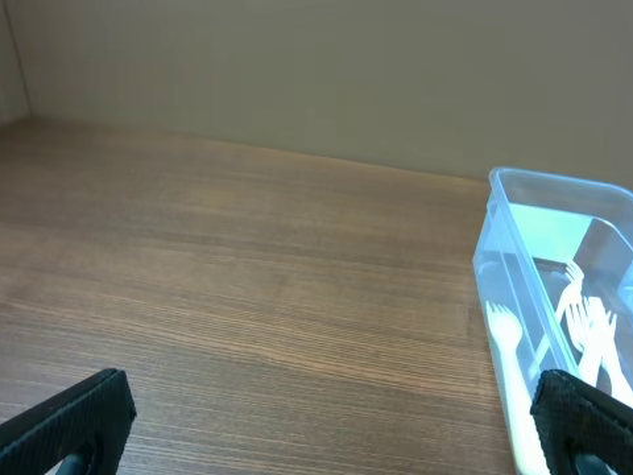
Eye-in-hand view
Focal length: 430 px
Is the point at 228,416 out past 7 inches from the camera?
yes
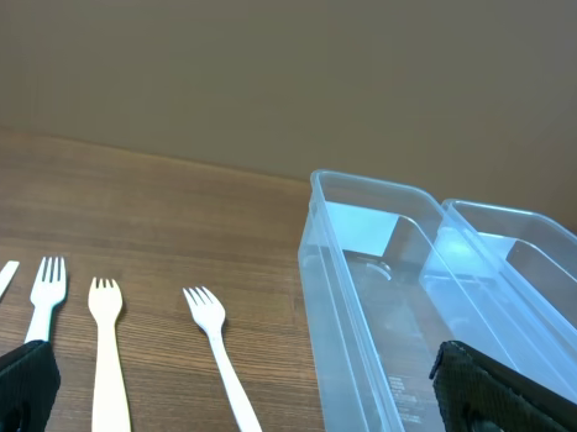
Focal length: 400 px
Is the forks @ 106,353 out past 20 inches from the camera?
no
